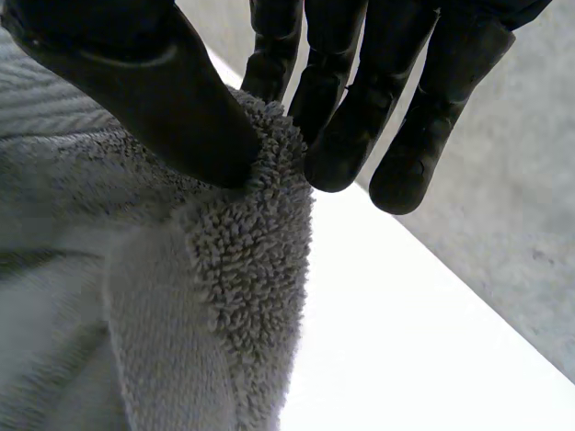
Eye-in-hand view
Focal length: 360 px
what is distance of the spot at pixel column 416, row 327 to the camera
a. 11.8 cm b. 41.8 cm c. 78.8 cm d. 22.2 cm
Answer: b
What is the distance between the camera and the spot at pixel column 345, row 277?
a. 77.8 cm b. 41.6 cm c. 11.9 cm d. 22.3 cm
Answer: b
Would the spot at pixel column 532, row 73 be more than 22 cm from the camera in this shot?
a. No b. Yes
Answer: b
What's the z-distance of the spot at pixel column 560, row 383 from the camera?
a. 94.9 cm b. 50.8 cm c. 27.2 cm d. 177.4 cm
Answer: b
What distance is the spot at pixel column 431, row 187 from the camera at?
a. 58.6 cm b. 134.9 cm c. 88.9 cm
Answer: a
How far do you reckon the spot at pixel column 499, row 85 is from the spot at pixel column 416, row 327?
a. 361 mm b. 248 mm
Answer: a
